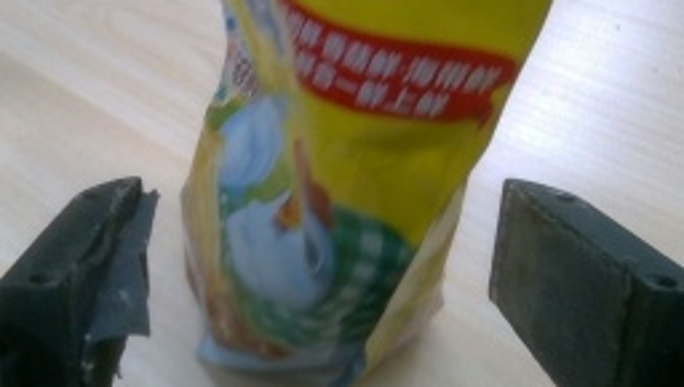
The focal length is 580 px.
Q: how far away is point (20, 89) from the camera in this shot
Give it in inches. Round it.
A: roughly 10 in
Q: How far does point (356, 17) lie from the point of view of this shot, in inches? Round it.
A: roughly 3 in
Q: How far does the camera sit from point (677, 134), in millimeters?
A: roughly 276 mm
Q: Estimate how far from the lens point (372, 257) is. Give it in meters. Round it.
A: roughly 0.10 m
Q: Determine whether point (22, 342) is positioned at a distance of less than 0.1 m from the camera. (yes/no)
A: yes
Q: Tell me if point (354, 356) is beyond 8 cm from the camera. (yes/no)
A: yes
